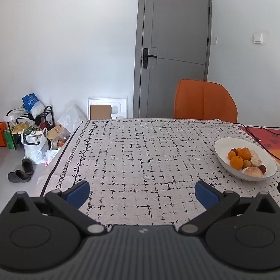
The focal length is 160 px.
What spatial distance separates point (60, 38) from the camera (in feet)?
4.503

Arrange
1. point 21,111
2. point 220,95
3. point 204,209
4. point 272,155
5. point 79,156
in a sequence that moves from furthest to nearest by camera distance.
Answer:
point 21,111, point 220,95, point 272,155, point 79,156, point 204,209

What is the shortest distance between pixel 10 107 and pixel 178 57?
223.5 cm

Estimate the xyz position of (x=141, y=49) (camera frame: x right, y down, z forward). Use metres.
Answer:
(0.013, -0.985, 1.557)

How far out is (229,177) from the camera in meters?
0.346

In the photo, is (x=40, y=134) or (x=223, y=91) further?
(x=40, y=134)

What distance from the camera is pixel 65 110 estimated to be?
5.832 ft

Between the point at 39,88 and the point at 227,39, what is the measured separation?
7.162 feet

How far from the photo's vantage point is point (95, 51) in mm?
1517

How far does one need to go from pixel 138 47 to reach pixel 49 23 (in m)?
1.117

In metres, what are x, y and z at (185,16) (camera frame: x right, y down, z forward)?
(0.512, -1.441, 1.390)

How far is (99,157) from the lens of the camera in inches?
15.56

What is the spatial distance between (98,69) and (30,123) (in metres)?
1.063

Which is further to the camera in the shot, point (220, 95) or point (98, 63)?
point (98, 63)

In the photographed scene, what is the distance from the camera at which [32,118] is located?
156.9 cm

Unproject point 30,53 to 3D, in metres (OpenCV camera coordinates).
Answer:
(-1.308, -1.039, 1.367)

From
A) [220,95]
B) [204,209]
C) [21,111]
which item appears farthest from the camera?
[21,111]

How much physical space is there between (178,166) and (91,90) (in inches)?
63.20

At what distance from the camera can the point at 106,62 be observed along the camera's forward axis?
1593mm

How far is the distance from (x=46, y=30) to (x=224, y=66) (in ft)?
6.618

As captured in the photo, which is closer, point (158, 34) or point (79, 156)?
point (79, 156)

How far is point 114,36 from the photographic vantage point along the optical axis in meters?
1.460

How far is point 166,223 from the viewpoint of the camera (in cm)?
24.2
